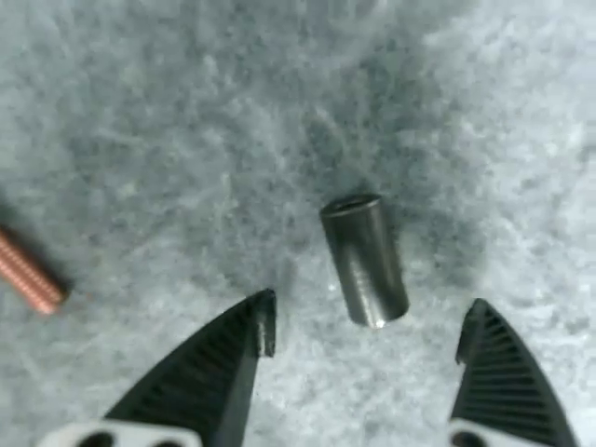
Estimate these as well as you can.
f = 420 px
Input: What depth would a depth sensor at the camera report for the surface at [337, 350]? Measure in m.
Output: I'd estimate 0.128 m.
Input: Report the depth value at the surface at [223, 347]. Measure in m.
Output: Around 0.098 m.
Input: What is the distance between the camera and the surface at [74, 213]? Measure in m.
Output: Its depth is about 0.113 m.
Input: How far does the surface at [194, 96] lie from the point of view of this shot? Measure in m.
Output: The camera is 0.111 m from the surface at [194, 96].
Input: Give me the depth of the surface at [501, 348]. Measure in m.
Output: It's about 0.103 m away.
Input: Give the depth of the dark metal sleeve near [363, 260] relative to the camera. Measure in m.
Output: It's 0.112 m away.
